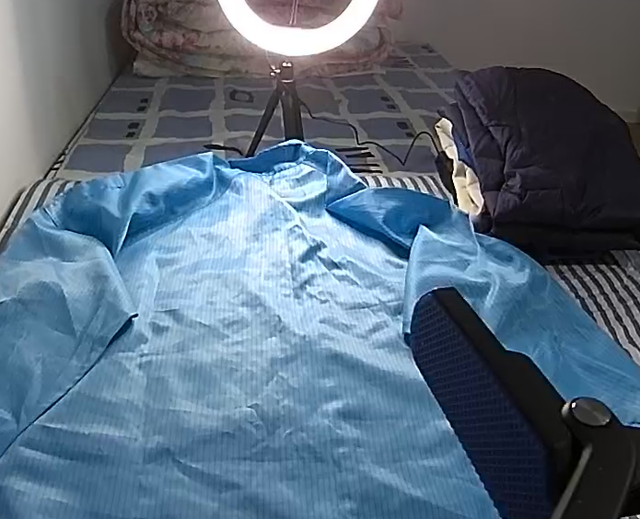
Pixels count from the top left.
Say the depth of the rolled floral quilt at (169, 25).
a: 52 in b: 12 in c: 32 in d: 20 in
a
Say the depth of the light blue jacket at (215, 374).
a: 23 in b: 81 in c: 43 in d: 12 in
a
Say the depth of the surface at (33, 141).
a: 35 in b: 51 in
a
Say the depth of the surface at (30, 239).
a: 55 in b: 27 in c: 39 in d: 79 in
b
Say the depth of the surface at (149, 87).
a: 27 in b: 55 in c: 13 in d: 113 in
b
Say the depth of the surface at (519, 186).
a: 8 in b: 16 in c: 4 in d: 30 in
d
the depth at the surface at (65, 104)?
a: 41 in b: 84 in c: 20 in d: 173 in
a
Quick one: depth of the surface at (84, 455)?
a: 29 in b: 18 in
b
